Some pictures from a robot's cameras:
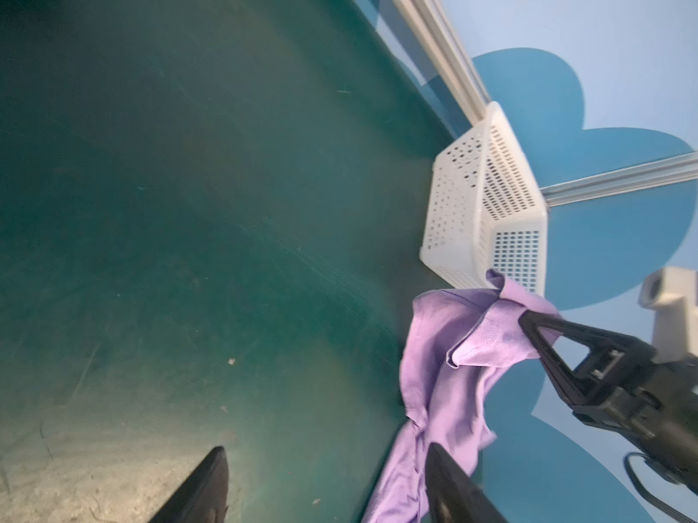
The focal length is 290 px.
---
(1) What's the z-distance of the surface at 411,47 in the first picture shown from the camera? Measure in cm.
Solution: 46cm
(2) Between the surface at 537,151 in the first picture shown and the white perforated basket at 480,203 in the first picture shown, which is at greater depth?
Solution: The surface at 537,151 in the first picture shown
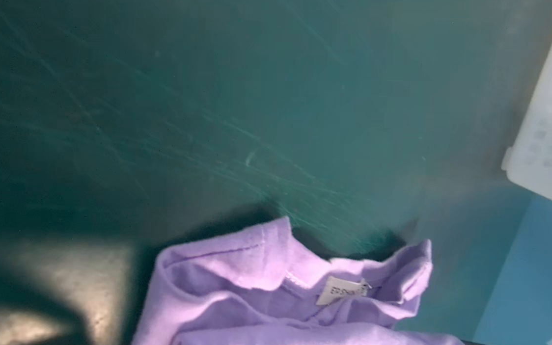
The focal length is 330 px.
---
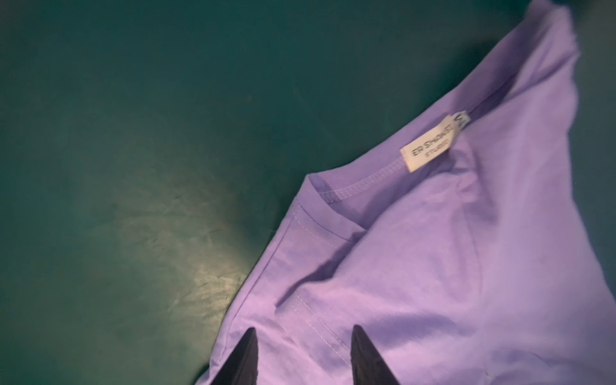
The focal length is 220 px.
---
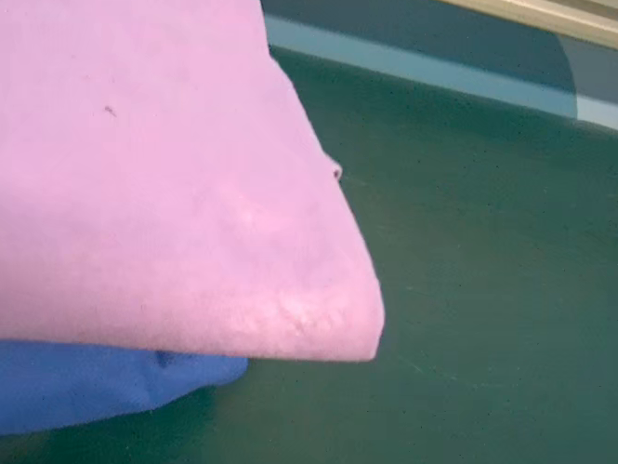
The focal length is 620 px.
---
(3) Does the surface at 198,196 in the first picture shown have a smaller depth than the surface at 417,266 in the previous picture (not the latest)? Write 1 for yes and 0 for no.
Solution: 0
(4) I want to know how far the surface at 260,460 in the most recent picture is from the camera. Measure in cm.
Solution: 20cm
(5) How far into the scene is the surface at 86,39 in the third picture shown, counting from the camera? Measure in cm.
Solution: 10cm
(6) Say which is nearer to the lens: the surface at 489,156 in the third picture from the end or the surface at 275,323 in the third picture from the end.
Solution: The surface at 275,323 in the third picture from the end
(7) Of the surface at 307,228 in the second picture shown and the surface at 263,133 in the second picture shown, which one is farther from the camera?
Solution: The surface at 307,228 in the second picture shown
